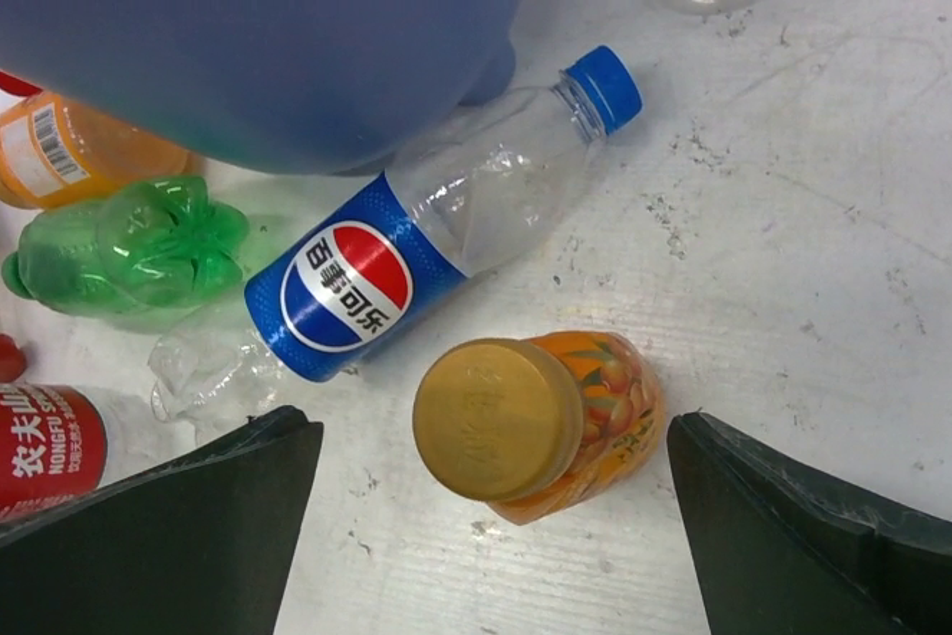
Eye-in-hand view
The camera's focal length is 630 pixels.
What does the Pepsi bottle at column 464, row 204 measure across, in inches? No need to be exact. It measures about 2in.
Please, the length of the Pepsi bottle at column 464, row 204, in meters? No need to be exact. 0.23m.
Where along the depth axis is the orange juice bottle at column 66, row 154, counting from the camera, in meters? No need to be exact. It's about 0.29m away.
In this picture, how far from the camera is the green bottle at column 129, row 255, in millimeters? The green bottle at column 129, row 255 sits about 267mm away.
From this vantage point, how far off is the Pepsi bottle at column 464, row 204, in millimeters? I'd estimate 236mm.
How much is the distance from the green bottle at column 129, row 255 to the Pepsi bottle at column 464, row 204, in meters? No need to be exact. Best guess: 0.15m.
